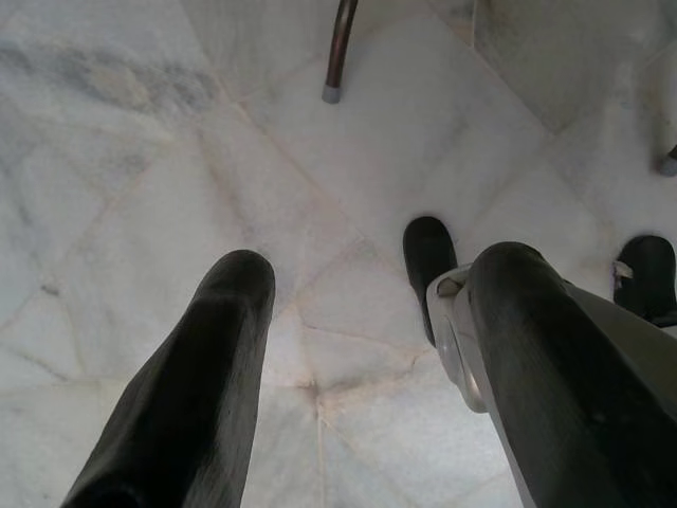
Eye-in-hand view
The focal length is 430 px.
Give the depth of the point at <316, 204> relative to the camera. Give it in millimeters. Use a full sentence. Seen from the camera, the point at <316, 204> lies at a depth of 617 millimeters.
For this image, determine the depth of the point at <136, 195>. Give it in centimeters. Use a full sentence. In this image, the depth of the point at <136, 195> is roughly 64.7 centimeters.
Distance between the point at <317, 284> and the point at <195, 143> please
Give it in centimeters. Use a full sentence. A straight line from the point at <317, 284> to the point at <195, 143> would be 27.3 centimeters long.
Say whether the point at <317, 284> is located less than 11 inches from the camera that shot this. nope
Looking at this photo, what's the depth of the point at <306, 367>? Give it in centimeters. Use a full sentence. The range from the camera to the point at <306, 367> is 63.8 centimeters.
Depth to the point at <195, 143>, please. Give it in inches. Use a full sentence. The distance from the camera to the point at <195, 143> is 24.8 inches.
